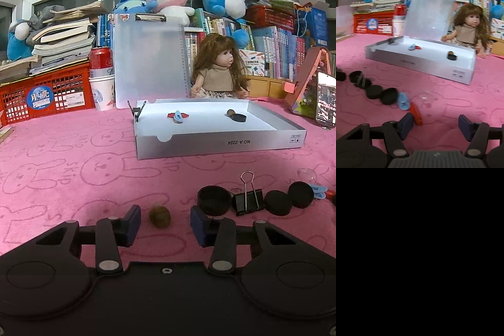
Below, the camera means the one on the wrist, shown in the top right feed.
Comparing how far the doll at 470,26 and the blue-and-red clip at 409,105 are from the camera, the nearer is the blue-and-red clip.
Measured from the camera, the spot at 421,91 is 0.235 metres away.
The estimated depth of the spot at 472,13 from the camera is 0.435 metres.
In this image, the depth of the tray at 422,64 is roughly 0.288 metres.
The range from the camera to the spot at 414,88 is 0.241 metres.
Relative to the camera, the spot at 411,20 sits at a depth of 0.584 metres.
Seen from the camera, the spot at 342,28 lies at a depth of 0.590 metres.
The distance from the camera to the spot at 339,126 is 0.149 metres.
